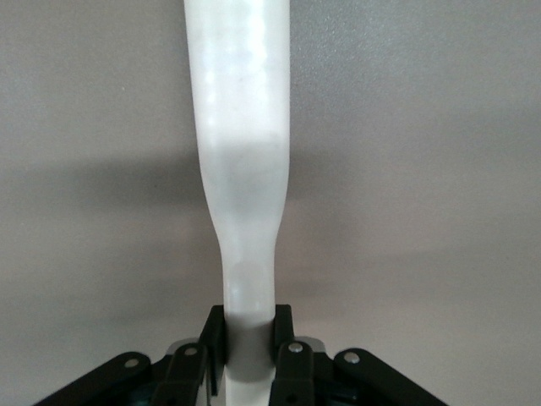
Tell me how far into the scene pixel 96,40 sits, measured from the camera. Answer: 6 in.
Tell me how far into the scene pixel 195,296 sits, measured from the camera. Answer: 8 in.
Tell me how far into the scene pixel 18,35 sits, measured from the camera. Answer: 6 in.
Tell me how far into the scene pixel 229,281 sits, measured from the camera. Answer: 6 in.
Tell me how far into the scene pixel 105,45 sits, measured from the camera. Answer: 6 in.
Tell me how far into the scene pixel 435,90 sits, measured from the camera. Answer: 7 in.
